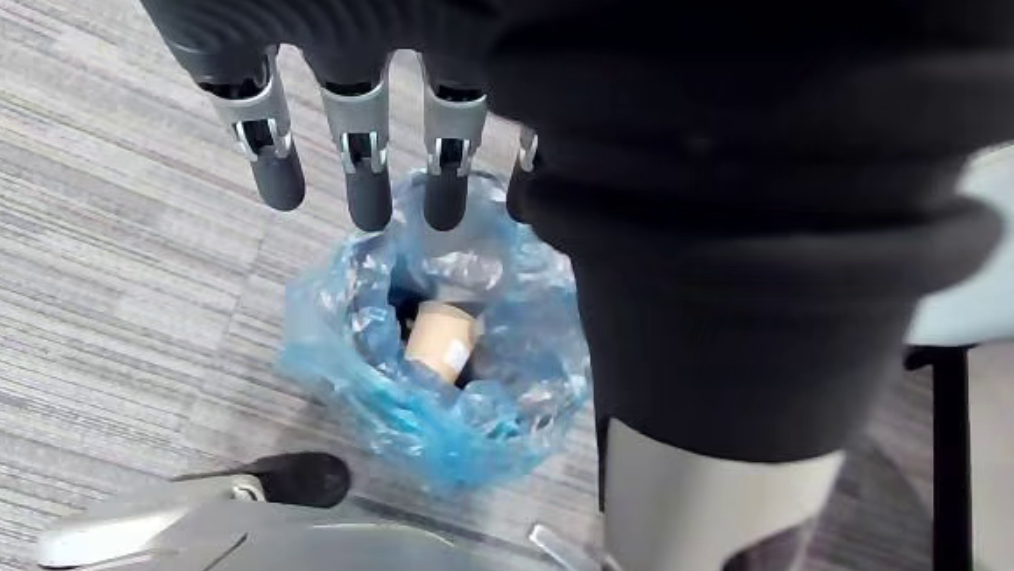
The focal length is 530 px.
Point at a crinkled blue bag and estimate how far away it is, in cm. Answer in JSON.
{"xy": [485, 431], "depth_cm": 37.0}
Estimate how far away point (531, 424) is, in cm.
38.7
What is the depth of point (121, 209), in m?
0.566
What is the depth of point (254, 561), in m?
0.125
